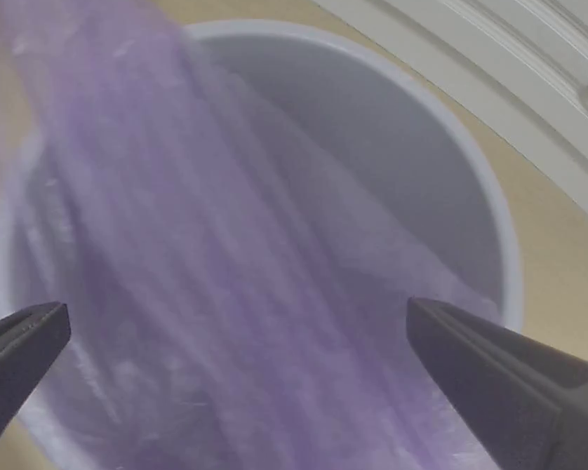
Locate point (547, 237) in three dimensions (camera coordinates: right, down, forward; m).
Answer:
(0.361, 0.022, 0.487)

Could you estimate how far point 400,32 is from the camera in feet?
1.482

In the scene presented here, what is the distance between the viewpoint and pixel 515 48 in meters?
0.372

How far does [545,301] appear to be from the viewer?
46.2cm

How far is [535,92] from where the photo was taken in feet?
1.321

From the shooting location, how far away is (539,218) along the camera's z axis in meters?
0.491

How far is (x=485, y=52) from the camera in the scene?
399mm

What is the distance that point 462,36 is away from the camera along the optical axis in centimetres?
39.8

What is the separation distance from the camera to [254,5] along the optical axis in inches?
18.17

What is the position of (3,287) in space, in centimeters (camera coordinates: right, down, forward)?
(-10.4, 2.6, 11.1)

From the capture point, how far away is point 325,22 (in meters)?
0.483

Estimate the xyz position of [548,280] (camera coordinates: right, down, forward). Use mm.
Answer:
(346, 80, 470)
